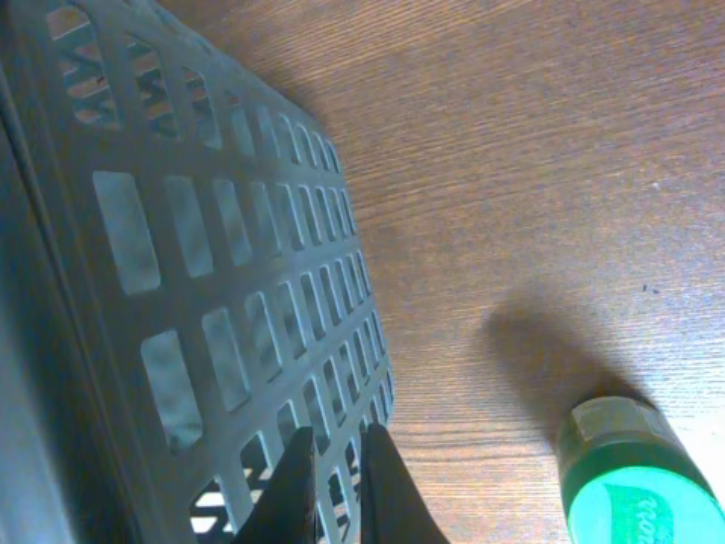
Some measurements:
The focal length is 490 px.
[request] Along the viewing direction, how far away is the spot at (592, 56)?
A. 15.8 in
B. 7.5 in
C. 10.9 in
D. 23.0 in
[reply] C
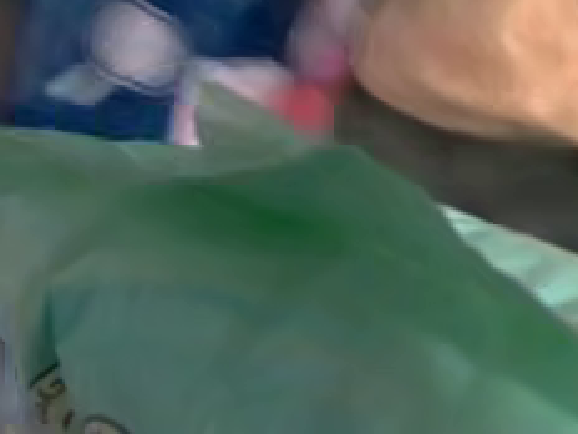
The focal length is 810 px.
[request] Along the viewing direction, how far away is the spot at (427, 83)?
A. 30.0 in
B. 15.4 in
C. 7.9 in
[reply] C
